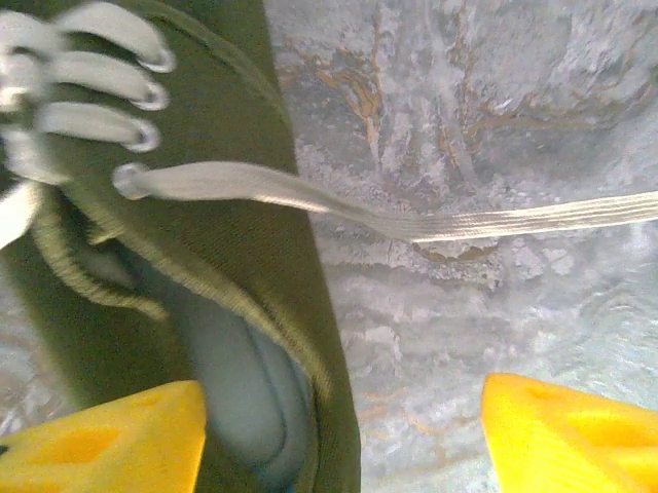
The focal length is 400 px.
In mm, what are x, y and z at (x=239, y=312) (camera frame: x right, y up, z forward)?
(-24, -16, 100)

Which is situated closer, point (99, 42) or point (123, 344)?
point (99, 42)

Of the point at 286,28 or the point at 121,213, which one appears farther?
the point at 286,28

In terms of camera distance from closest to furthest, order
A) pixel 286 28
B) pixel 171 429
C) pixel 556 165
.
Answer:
pixel 171 429 < pixel 286 28 < pixel 556 165

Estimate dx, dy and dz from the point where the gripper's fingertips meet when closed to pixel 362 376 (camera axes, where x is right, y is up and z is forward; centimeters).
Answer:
(1.0, -1.8, 7.4)

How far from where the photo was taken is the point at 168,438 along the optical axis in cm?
7.6

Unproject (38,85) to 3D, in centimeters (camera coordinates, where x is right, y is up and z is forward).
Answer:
(-6.2, 3.4, 8.3)

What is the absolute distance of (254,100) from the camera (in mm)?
113

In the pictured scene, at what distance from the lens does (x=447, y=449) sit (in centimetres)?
17.4

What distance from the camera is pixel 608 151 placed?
0.191 metres

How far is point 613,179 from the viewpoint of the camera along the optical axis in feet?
0.630

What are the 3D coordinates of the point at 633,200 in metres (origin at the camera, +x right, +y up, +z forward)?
(0.146, 0.023, 0.194)

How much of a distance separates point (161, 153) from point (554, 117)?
6.85 inches

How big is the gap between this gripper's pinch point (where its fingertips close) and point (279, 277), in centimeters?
3.3

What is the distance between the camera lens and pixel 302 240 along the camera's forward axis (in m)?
0.110

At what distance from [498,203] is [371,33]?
92 millimetres

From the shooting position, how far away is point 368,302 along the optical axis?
0.167m

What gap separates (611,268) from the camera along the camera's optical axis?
19.1cm

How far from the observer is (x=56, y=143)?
0.261 ft

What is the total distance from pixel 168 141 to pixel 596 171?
190 millimetres

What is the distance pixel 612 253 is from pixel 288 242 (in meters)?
0.169

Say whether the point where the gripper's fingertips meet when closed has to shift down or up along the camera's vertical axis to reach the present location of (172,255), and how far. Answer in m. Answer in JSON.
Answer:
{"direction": "up", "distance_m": 0.033}

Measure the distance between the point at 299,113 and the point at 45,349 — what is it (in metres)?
0.118

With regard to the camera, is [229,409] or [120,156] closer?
[120,156]

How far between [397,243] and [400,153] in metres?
0.038

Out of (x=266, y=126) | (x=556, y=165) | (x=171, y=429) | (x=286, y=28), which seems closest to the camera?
(x=171, y=429)

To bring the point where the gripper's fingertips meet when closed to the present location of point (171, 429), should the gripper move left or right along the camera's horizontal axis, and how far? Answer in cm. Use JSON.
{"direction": "left", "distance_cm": 3.3}
